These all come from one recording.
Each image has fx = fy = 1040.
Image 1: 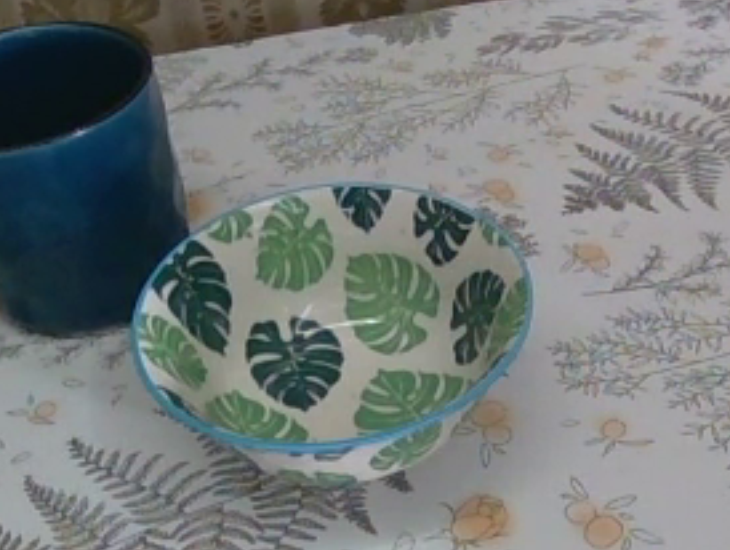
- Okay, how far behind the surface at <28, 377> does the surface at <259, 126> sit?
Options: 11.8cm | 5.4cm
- 11.8cm
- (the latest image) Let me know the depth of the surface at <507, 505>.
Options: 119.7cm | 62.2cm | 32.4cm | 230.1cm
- 32.4cm
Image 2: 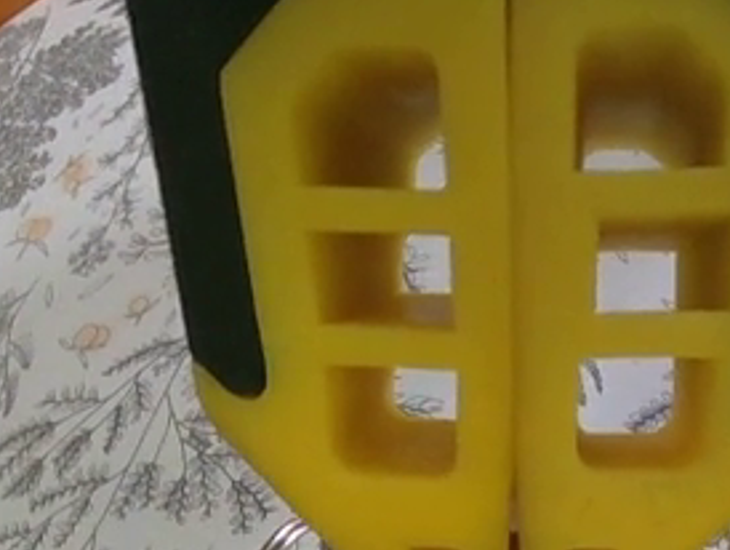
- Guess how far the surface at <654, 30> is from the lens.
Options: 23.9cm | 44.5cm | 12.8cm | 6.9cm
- 6.9cm
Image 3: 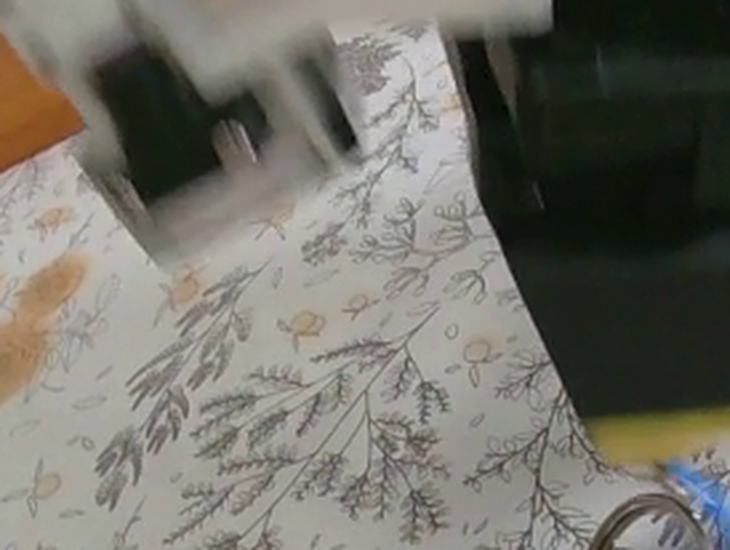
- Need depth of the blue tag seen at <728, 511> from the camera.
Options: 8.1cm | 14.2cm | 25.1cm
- 25.1cm
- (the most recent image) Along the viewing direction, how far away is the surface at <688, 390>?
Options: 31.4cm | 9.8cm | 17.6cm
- 17.6cm
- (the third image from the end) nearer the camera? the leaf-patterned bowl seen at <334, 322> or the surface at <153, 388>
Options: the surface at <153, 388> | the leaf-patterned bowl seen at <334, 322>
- the surface at <153, 388>
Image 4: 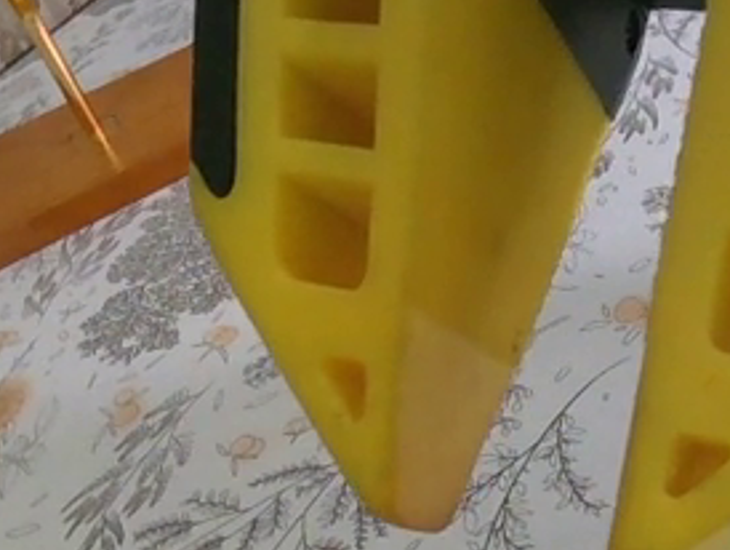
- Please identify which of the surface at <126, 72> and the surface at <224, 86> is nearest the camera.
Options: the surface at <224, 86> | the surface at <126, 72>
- the surface at <224, 86>
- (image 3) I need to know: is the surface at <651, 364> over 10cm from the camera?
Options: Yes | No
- Yes
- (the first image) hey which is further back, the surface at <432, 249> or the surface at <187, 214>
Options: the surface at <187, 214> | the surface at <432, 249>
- the surface at <187, 214>
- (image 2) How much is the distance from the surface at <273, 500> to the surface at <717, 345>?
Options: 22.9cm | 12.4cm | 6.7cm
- 22.9cm
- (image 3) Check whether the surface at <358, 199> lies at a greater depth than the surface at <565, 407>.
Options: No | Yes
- Yes
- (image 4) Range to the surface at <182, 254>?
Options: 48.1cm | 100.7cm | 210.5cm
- 48.1cm
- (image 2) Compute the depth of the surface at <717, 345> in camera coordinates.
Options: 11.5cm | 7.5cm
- 7.5cm
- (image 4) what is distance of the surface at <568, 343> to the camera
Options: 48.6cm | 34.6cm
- 34.6cm
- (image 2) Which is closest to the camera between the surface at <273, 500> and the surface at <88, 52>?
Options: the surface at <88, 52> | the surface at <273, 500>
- the surface at <273, 500>
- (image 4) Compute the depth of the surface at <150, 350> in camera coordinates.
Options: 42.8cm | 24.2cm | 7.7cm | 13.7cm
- 42.8cm
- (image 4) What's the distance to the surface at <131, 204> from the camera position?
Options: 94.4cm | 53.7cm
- 53.7cm
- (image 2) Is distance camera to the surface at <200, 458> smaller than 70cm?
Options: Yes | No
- Yes
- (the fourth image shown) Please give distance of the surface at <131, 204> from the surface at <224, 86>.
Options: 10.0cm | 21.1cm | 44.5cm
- 44.5cm
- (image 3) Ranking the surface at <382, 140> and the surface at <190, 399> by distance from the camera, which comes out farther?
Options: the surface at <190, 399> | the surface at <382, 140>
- the surface at <382, 140>
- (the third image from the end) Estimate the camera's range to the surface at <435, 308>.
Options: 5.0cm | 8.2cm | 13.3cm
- 8.2cm
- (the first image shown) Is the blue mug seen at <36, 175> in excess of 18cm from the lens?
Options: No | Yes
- Yes
